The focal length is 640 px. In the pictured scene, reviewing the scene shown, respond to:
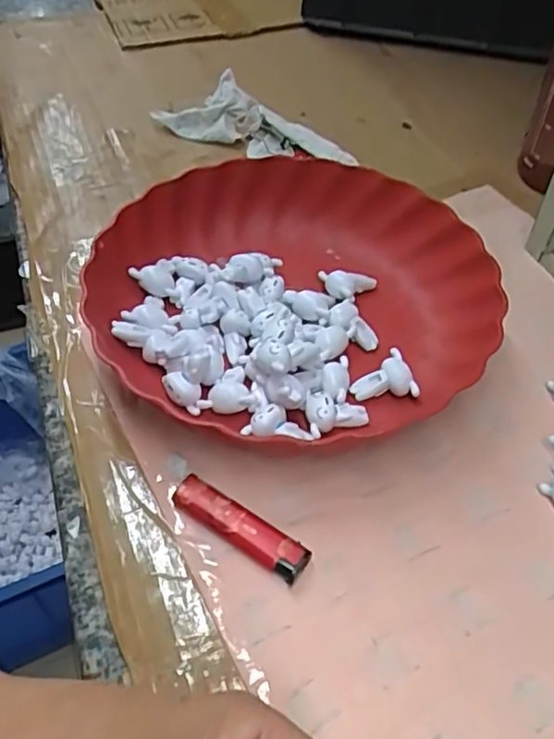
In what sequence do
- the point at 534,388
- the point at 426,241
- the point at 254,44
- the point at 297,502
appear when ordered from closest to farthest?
the point at 297,502 → the point at 534,388 → the point at 426,241 → the point at 254,44

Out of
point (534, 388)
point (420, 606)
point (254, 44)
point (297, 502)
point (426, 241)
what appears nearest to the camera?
point (420, 606)

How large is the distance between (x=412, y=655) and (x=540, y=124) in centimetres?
43.4

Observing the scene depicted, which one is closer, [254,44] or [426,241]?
[426,241]

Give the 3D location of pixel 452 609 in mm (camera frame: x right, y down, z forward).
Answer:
(84, 114, 304)

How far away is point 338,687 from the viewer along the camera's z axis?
0.277m

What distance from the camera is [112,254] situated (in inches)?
16.10

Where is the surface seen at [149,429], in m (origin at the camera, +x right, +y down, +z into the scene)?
(-0.074, 0.035, 0.367)

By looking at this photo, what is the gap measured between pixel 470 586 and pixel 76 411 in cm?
23.6

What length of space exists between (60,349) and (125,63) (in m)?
0.473

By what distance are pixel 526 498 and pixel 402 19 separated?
671mm

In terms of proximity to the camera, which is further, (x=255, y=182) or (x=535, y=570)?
(x=255, y=182)

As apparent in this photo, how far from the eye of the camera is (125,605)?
0.297 meters

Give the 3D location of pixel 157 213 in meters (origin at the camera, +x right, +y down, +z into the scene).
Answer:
(-0.084, -0.109, 0.447)

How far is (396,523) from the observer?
33.2 centimetres

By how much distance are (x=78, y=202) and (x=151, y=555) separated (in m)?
0.322

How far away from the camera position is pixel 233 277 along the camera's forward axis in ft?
1.353

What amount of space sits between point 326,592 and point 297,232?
27.9 centimetres

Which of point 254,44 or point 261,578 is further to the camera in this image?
point 254,44

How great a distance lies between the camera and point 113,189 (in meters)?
0.534

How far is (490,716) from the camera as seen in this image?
271 millimetres

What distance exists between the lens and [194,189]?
45.6 cm

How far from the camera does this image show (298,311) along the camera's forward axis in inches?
16.18
